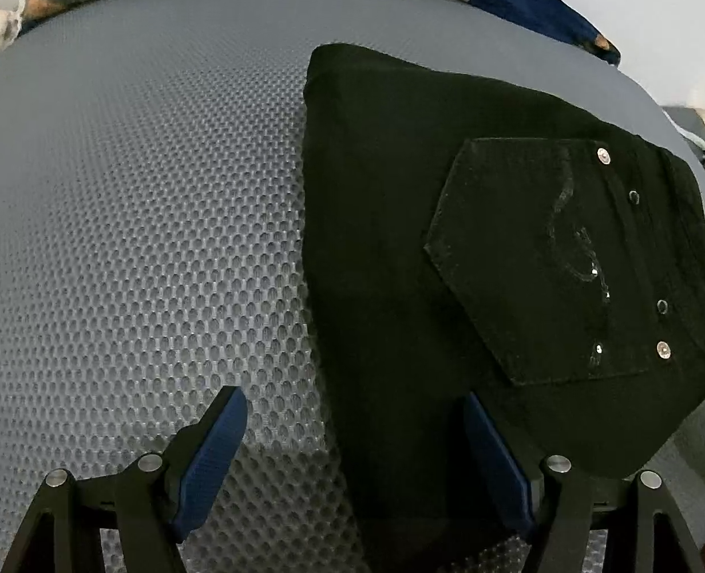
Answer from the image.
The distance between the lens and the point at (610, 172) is 151 millimetres.
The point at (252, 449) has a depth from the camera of 113 millimetres.
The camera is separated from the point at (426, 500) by 100 millimetres.
